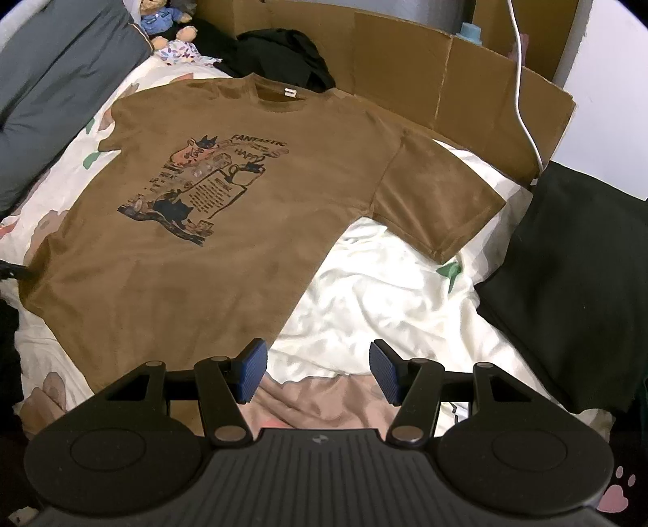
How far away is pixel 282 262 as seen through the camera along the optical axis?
359 mm

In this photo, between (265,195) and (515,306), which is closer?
(515,306)

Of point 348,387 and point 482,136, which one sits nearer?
point 348,387

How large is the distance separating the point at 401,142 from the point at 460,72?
0.186m

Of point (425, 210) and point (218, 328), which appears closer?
point (218, 328)

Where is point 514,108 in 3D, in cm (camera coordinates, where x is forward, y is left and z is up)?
(38.1, -32.9, 28.5)

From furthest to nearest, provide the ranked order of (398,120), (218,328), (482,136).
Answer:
(398,120), (482,136), (218,328)

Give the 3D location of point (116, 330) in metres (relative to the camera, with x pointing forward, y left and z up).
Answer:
(0.317, 0.269, -0.074)

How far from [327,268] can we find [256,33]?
2.126 ft

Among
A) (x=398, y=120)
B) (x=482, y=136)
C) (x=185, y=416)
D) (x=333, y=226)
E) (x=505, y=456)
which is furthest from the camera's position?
(x=398, y=120)

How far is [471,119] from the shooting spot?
1.536 feet

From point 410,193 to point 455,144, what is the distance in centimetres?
23.2

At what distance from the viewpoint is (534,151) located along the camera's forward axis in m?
0.406

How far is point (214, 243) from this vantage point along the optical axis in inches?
14.80

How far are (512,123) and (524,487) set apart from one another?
0.568 metres

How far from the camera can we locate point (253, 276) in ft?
1.143

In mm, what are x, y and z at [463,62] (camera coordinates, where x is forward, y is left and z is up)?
(386, -247, 369)

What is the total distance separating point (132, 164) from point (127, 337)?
36.6 cm

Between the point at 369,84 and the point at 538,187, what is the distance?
0.434 meters

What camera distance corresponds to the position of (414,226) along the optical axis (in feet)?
1.312

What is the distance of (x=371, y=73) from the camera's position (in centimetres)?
54.7

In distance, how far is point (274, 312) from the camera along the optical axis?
1.116 ft

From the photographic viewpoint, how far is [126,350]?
0.993ft
